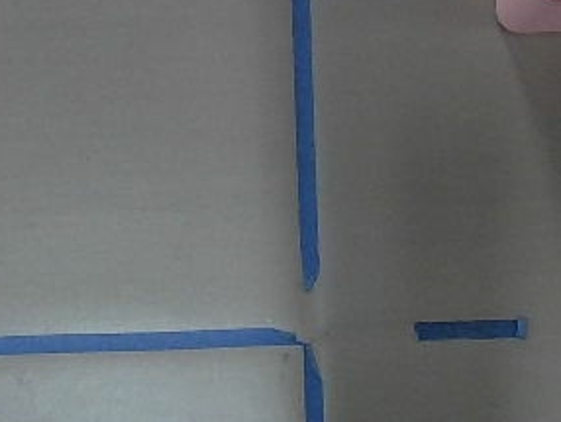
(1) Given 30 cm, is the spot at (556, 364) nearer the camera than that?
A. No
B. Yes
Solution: A.
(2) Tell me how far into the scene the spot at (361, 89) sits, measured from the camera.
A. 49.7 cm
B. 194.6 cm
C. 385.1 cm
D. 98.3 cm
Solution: A.
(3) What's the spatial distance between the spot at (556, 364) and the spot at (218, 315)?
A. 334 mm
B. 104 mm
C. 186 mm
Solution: C.
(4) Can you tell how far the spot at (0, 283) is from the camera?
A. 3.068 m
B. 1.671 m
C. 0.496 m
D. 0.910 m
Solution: C.
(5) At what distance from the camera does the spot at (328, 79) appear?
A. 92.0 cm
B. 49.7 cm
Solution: B.
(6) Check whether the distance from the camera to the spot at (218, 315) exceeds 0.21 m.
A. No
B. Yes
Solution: B.
